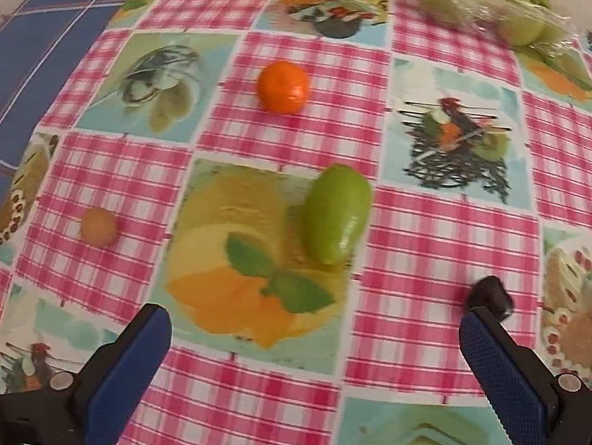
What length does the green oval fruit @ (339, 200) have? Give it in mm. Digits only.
54
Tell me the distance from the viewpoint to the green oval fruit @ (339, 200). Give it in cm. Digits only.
17.9
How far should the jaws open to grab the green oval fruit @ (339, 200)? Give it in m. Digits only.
0.034
